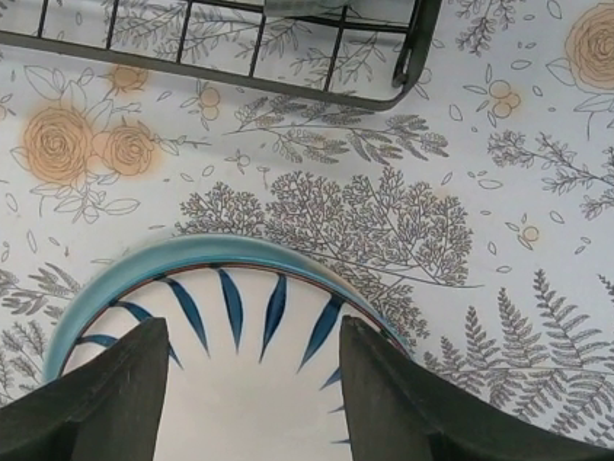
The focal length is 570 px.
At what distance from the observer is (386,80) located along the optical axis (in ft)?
0.94

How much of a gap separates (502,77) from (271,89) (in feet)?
0.37

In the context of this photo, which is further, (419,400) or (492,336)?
(492,336)

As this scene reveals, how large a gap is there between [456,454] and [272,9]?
0.19m

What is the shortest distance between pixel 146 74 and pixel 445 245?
178 mm

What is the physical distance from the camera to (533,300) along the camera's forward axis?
29.7cm

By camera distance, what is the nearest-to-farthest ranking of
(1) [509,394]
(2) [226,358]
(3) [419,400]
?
(3) [419,400] < (2) [226,358] < (1) [509,394]

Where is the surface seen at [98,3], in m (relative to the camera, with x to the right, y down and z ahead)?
(-0.109, -0.118, 0.293)

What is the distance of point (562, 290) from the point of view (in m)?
0.29

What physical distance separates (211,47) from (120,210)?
99 mm

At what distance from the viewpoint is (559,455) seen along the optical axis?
0.06 metres

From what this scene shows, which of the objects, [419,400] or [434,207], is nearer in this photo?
[419,400]

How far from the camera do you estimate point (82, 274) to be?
0.31 metres

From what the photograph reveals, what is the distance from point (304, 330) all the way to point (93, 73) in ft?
0.57

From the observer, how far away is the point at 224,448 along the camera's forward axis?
0.29 m

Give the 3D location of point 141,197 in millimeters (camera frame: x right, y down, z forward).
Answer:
(-90, -18, 304)

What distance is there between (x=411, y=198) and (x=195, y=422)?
16.0 cm

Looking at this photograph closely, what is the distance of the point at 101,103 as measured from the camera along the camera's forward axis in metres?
0.30

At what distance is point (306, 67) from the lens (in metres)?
0.29

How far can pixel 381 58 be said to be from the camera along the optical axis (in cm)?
28.7

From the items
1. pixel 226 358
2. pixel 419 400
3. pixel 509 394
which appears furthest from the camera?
pixel 509 394

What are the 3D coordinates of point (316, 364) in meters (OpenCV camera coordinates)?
(0.004, 0.066, 0.280)

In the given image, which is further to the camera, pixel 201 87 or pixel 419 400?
pixel 201 87
